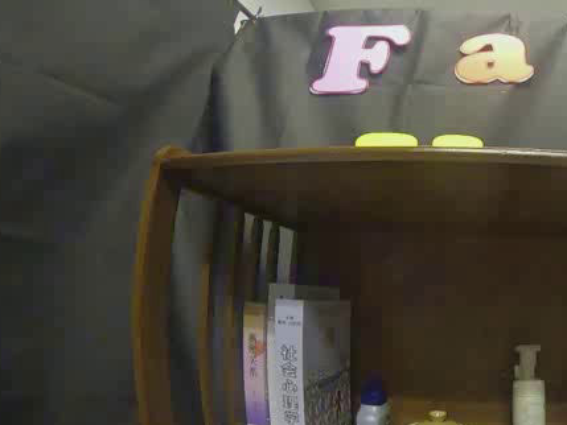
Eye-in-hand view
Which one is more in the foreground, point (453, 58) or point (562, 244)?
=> Point (562, 244), by the look of it.
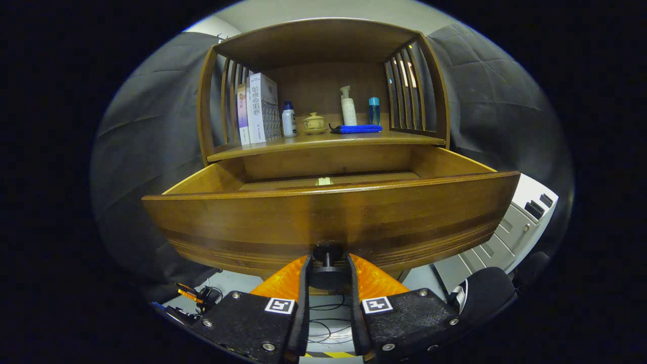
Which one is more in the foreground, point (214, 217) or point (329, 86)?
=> Point (214, 217), by the look of it.
